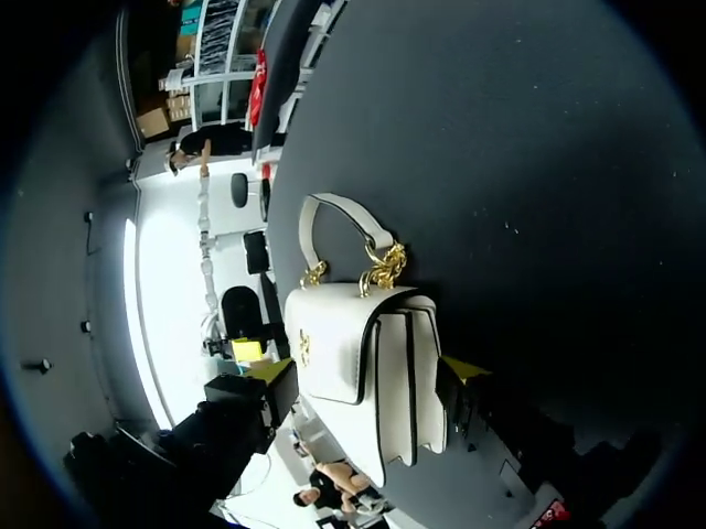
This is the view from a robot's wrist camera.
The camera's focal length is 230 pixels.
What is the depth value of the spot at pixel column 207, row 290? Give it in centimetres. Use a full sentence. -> The z-distance from the camera to the spot at pixel column 207, row 290 is 166.8 centimetres.
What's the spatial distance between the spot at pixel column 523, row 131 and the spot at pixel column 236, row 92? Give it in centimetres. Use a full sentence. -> As the crow flies, the spot at pixel column 523, row 131 to the spot at pixel column 236, row 92 is 376.1 centimetres.
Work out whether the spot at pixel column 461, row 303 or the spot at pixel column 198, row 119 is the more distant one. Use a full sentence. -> For the spot at pixel column 461, row 303 versus the spot at pixel column 198, row 119, the deeper object is the spot at pixel column 198, row 119.
